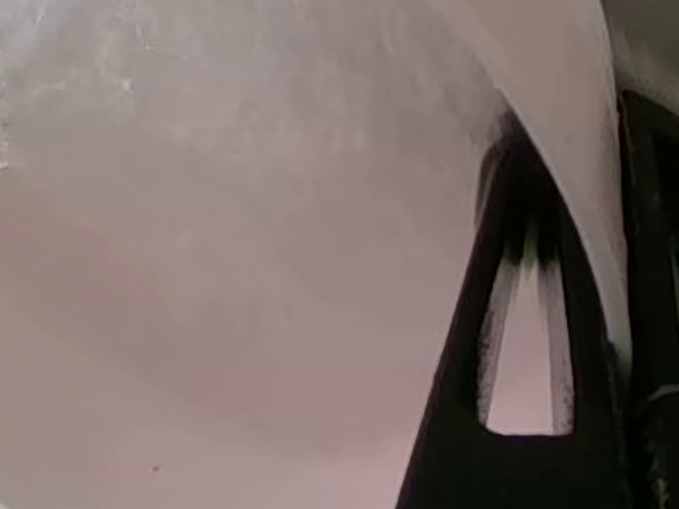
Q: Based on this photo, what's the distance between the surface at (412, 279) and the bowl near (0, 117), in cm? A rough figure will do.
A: 7 cm
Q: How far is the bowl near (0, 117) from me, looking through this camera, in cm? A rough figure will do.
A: 16 cm
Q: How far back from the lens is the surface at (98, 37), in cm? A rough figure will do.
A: 16 cm
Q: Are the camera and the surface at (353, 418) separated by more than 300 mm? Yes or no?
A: no
